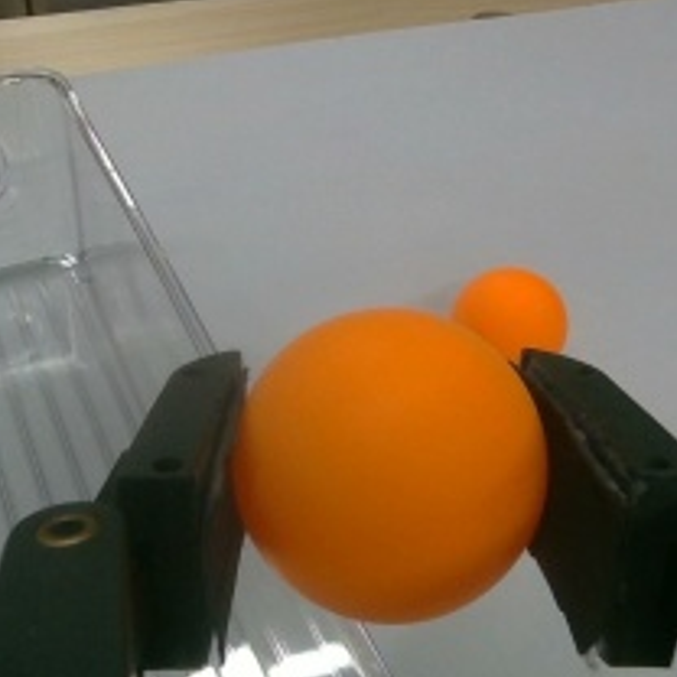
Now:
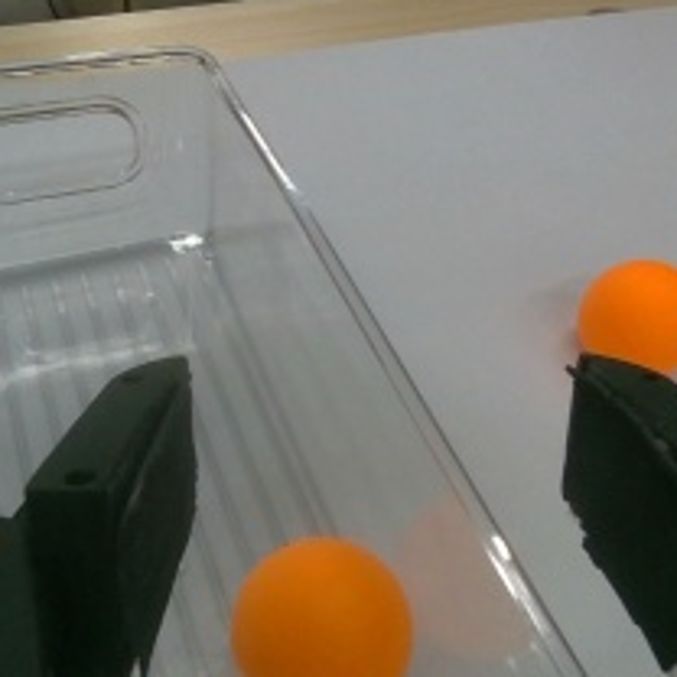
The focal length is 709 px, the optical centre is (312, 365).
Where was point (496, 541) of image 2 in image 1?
hidden
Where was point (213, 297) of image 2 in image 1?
[86, 319]
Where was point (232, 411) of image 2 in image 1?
[105, 436]
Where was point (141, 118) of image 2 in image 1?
out of view
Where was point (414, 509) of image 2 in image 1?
hidden
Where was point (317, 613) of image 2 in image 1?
hidden
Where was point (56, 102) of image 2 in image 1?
out of view
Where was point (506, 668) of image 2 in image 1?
out of view
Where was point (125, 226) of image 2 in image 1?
out of view
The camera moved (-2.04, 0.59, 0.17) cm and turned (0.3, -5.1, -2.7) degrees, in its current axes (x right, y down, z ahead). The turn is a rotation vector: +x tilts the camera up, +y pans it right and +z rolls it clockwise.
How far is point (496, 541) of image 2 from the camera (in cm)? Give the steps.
Match in image 1: hidden, so can't triangulate
Estimated depth: about 20.2 cm
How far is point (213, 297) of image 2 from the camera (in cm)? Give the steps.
Match in image 1: (86, 319)
Lens distortion: small
Without the rotation = (86, 319) rotated by (-0.3, 5.1, 2.7) degrees = (156, 315)
Parallax in x = 156 - 213 = -57 px
Pixels from centre = 156 - 312 = -156 px
Depth = (focal length * move right - pixels from centre * move ahead) / parallax = (709 * (-2.04) - (-156) * 0.17) / (-57) = (-1446.36 - (-26.52)) / (-57) = -1419.84 / (-57) = 24.9 cm
